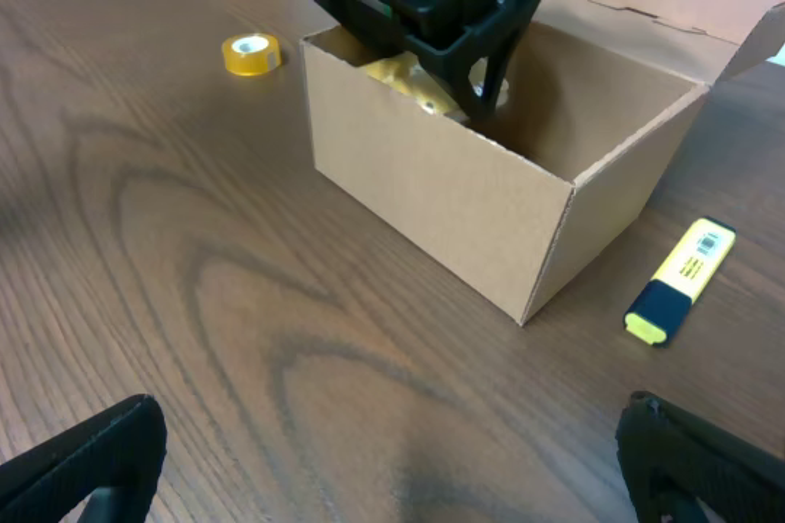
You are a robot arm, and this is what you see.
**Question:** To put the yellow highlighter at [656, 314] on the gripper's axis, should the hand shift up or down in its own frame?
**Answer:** In the gripper's frame, pointing straight at the yellow highlighter at [656, 314] requires the gripper to move down.

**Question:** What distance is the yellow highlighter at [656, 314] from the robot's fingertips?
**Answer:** The yellow highlighter at [656, 314] is located 21.6 cm from the end effector's fingertips.

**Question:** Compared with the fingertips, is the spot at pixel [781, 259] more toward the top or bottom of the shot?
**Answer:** The spot at pixel [781, 259] is nearer the top of the shot than the fingertips.

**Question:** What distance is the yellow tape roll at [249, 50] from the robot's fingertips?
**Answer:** The yellow tape roll at [249, 50] is located 44.8 cm from the end effector's fingertips.

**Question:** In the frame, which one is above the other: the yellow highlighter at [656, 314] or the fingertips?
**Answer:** The yellow highlighter at [656, 314] appears above the fingertips in the frame.

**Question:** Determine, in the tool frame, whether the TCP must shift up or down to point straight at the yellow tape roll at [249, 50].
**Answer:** For pointing at the yellow tape roll at [249, 50], the required vertical shift in the tool frame is up.

